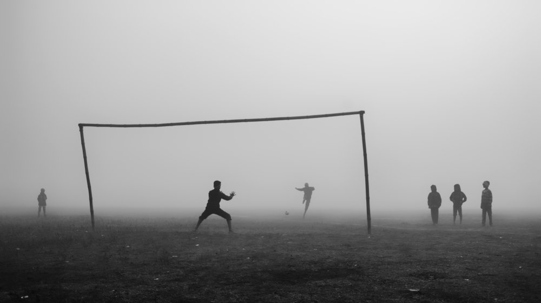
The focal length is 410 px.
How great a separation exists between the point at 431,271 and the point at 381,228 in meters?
9.60

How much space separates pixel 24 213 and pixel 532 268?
34.1 metres

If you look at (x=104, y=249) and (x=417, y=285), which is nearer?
(x=417, y=285)

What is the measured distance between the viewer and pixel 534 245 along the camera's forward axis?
35.1 feet

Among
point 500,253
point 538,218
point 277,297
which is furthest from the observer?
point 538,218

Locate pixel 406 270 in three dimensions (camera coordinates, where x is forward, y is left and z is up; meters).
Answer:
(7.65, -2.55, -2.23)

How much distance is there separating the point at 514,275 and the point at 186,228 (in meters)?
12.2

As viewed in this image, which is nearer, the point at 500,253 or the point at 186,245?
the point at 500,253

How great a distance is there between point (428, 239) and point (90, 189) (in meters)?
12.8

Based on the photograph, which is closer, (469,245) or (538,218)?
(469,245)

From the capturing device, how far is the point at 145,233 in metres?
13.8

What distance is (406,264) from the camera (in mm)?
8172

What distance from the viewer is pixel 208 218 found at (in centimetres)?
2709

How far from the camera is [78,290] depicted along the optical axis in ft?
21.0

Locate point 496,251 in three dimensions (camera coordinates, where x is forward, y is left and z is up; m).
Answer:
(9.68, -5.37, -2.38)

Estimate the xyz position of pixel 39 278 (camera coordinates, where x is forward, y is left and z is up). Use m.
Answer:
(7.29, 4.13, -2.28)

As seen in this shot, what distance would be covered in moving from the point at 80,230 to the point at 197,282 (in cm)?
1024

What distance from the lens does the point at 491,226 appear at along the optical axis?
1842 cm

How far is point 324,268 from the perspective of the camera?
312 inches

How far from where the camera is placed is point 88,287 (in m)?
6.66

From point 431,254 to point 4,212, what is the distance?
121 feet

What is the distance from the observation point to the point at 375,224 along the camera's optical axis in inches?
825

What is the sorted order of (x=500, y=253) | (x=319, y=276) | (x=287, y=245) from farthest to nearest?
(x=287, y=245)
(x=500, y=253)
(x=319, y=276)
